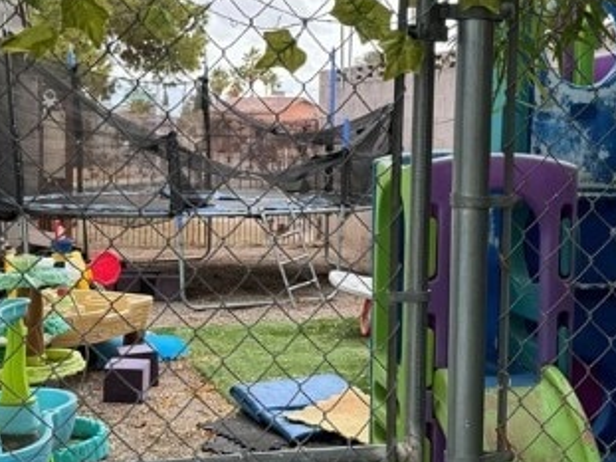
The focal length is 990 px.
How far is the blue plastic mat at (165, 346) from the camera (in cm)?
619.5
